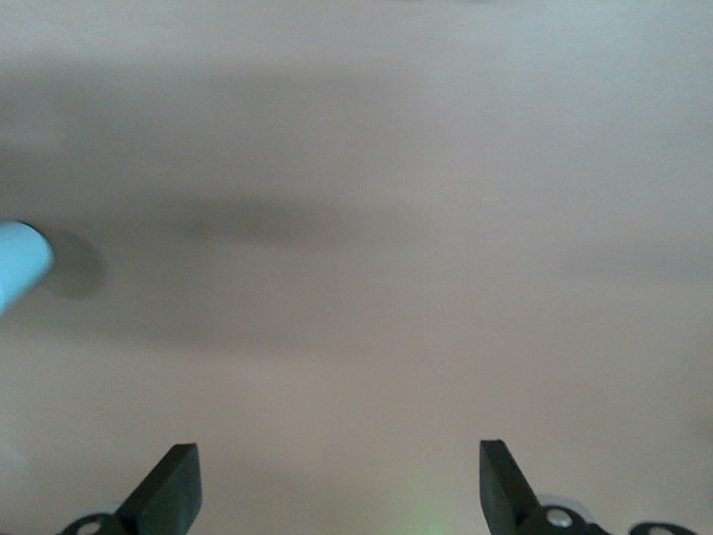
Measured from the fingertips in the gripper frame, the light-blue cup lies 0.31 m left, 0.05 m up and 0.27 m forward.
